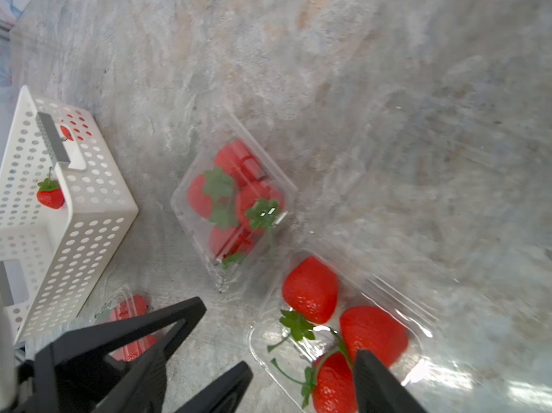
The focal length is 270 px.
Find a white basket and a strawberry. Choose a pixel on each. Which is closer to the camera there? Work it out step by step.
White basket: at (62, 242), depth: about 30.3 cm
Strawberry: at (372, 331), depth: about 17.0 cm
Depths: 17.0 < 30.3
Closer to the camera: strawberry
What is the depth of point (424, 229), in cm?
18.1
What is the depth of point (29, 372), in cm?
14.4
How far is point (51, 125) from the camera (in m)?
0.329
